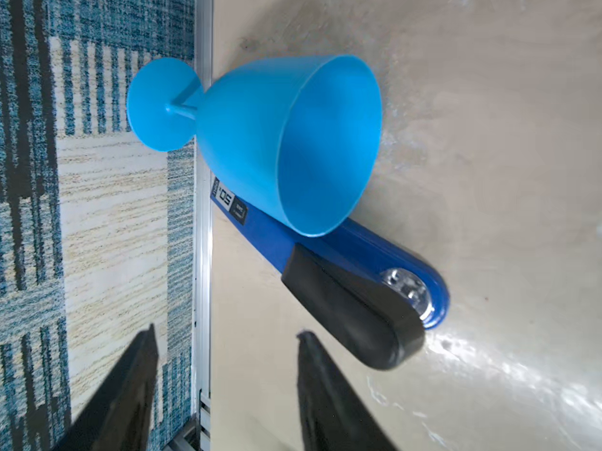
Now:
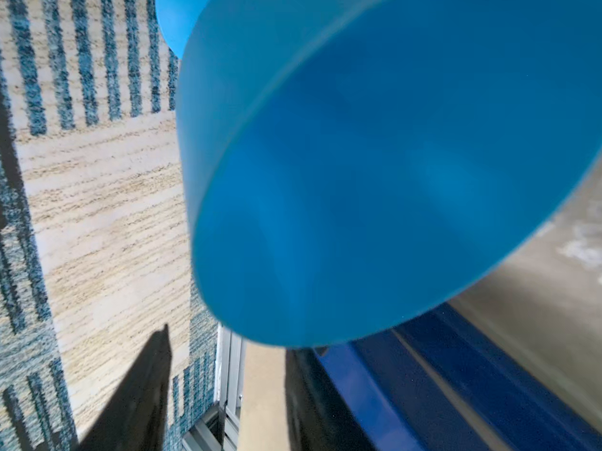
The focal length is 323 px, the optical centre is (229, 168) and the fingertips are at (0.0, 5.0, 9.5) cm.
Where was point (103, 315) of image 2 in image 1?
[100, 286]
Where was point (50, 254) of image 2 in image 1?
[67, 223]
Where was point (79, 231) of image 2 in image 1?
[88, 208]
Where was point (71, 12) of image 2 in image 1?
[94, 64]
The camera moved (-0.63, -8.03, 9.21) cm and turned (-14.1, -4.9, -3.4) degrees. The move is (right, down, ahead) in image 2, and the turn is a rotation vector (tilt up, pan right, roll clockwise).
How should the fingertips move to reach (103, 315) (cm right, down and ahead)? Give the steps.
Match in image 1: (100, 286)
Lens distortion: small
Corrected for the turn = (100, 286) rotated by (14.1, 4.9, 3.4) degrees = (133, 193)
Shift in y = 193 - 315 = -122 px
Pixels from centre = 193 - 168 = 25 px
Depth = (focal length × move down - pixels from centre × move ahead) / shift = (323 × (-8.03) - 25 × 9.21) / (-122) = (-2593.69 - 230.25) / (-122) = -2823.94 / (-122) = 23.1 cm
Right of the camera ≈ -9.0 cm
Down from the camera ≈ 9.9 cm
From the fingertips = (right, down, depth) - fingertips = (-9.0, 9.9, 23.1) - (0.0, 5.0, 9.5) = (-9.0, 4.9, 13.6) cm
Between the fingers? no
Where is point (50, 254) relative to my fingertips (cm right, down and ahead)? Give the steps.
Match in image 1: (67, 223)
Lens distortion: small
Corrected for the turn = (67, 223) rotated by (14.1, 4.9, 3.4) degrees = (101, 134)
Shift in y = 134 - 254 = -120 px
Pixels from centre = 134 - 168 = -34 px
Depth = (focal length × move down - pixels from centre × move ahead) / shift = (323 × (-8.03) - (-34) × 9.21) / (-120) = (-2593.69 - (-313.14)) / (-120) = -2280.55 / (-120) = 19.0 cm
Right of the camera ≈ -10.5 cm
Down from the camera ≈ 4.8 cm
From the fingertips = (right, down, depth) - fingertips = (-10.5, 4.8, 19.0) - (0.0, 5.0, 9.5) = (-10.5, -0.2, 9.5) cm
Between the fingers? no
